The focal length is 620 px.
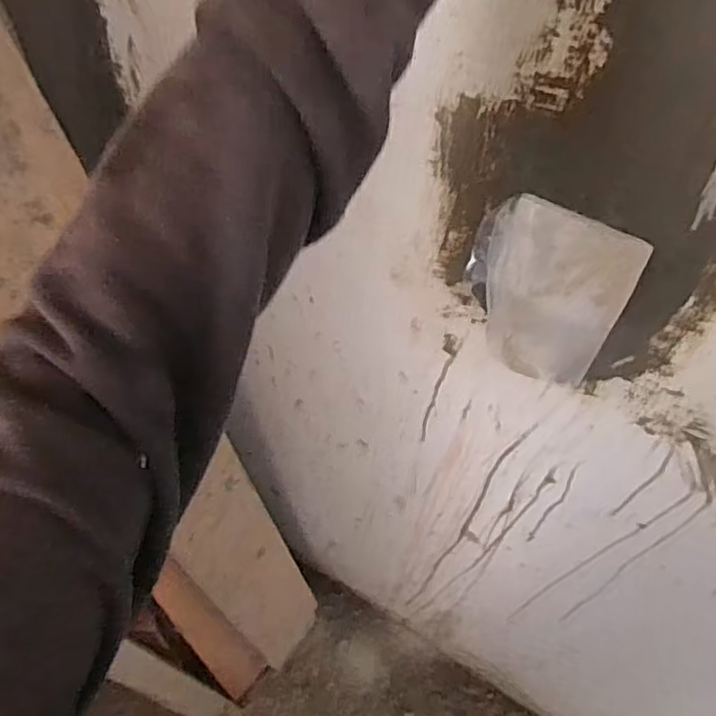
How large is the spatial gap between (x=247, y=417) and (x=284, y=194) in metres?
0.696

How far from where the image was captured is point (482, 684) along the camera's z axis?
125.5 centimetres

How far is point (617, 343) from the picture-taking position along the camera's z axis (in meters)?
0.469

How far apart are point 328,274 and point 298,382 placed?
22.4 centimetres

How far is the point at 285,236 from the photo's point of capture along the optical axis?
240mm

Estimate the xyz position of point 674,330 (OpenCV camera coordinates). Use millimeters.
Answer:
(222, -19, 438)

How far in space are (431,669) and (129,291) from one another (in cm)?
126.9

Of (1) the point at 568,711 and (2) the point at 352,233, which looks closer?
(2) the point at 352,233

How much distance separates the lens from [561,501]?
0.663 metres

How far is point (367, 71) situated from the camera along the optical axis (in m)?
0.205

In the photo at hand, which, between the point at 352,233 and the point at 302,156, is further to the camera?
the point at 352,233

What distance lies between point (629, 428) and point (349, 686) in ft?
3.197

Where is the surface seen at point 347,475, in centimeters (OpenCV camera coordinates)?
(-1.6, 17.3, 91.9)

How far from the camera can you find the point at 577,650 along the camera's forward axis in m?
0.893

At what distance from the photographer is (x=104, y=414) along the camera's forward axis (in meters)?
0.209

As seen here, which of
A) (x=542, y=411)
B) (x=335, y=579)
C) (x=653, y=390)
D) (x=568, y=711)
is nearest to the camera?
(x=653, y=390)

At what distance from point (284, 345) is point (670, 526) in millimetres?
452

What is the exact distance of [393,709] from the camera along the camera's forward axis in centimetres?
124.4

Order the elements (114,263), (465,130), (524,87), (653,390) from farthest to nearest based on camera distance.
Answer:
(653,390)
(465,130)
(524,87)
(114,263)

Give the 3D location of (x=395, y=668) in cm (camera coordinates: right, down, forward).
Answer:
(7.7, 63.3, 127.2)

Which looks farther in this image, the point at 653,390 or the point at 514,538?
the point at 514,538

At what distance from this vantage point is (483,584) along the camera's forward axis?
930mm

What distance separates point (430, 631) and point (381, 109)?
1177 millimetres
